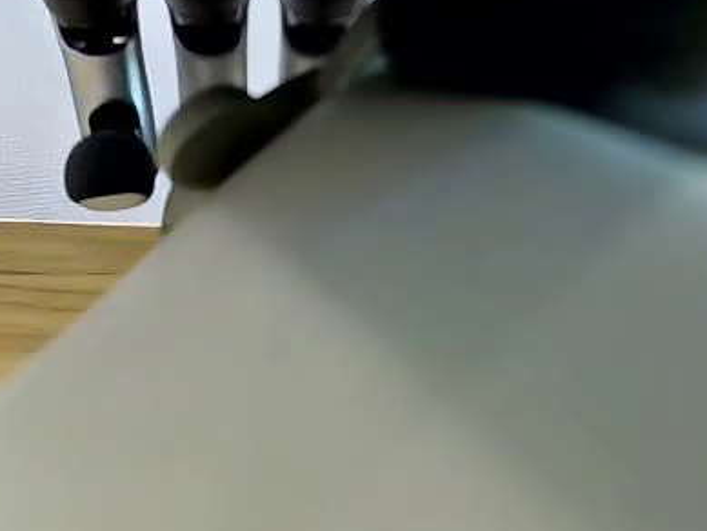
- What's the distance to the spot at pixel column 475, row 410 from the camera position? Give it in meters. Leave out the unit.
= 0.063
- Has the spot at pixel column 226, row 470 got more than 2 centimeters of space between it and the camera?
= yes
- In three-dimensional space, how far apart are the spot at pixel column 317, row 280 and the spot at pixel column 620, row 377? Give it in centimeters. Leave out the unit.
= 3.3
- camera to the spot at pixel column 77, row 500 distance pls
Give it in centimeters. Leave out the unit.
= 5.8
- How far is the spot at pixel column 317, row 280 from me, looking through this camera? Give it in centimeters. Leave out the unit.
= 6.0
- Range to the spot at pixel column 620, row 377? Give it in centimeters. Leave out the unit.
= 6.2
